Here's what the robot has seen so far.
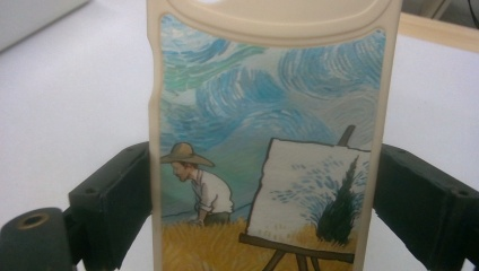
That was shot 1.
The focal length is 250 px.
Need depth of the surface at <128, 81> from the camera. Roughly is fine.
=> about 0.26 metres
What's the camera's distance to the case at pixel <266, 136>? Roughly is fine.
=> about 0.07 metres
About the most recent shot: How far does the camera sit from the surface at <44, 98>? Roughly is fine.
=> about 0.25 metres
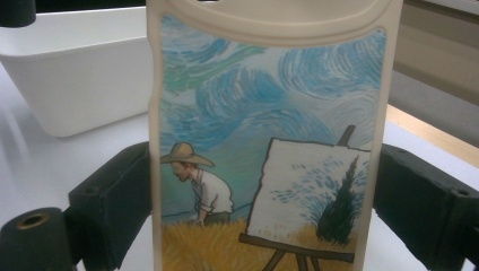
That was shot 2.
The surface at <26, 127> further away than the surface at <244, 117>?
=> yep
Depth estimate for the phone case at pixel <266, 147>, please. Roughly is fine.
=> about 0.07 metres
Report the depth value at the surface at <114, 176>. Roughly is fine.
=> about 0.06 metres
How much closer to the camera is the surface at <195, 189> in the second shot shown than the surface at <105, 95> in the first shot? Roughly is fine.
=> 0.18 metres
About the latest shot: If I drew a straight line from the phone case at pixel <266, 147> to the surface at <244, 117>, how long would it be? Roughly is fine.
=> about 0.01 metres
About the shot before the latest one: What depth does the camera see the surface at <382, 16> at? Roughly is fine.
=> about 0.07 metres
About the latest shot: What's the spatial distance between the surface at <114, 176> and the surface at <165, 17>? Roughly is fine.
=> about 0.04 metres
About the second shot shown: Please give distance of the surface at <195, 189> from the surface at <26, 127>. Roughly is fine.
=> about 0.28 metres
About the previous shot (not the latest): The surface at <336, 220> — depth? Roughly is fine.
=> about 0.08 metres
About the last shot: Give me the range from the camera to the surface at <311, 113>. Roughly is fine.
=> about 0.07 metres
